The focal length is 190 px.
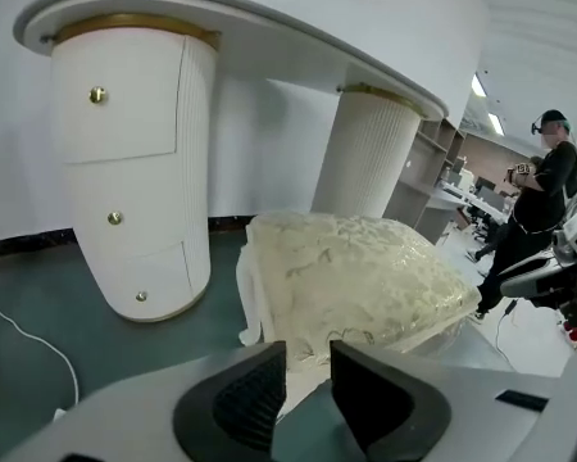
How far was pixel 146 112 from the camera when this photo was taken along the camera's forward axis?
271 millimetres

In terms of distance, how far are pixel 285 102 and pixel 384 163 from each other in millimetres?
446

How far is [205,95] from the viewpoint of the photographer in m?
0.361

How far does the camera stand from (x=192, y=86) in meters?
0.315

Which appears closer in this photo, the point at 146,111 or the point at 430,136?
the point at 146,111

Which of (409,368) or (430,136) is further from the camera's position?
(430,136)

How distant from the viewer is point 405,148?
20.21 inches

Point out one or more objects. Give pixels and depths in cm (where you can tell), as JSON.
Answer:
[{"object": "drawer pedestal", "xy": [135, 162], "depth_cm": 30.1}, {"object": "dressing table", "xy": [284, 21]}, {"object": "ribbed column", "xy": [366, 154], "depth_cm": 52.2}]

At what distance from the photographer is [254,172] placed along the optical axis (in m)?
0.805

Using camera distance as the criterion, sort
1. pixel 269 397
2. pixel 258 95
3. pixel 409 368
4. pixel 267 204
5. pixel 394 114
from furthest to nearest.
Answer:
pixel 267 204 > pixel 258 95 > pixel 394 114 > pixel 269 397 > pixel 409 368

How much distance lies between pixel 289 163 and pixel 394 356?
33.37 inches

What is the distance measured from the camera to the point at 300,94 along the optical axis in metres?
0.676

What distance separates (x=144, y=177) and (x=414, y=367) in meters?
0.452

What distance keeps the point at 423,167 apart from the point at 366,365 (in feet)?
5.397

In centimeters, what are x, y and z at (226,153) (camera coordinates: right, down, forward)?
(-24.0, -29.8, 71.4)

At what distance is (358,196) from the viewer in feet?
1.928

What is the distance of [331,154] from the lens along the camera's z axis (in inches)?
23.84

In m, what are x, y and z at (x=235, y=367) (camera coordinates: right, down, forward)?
(-0.024, 0.059, 0.072)
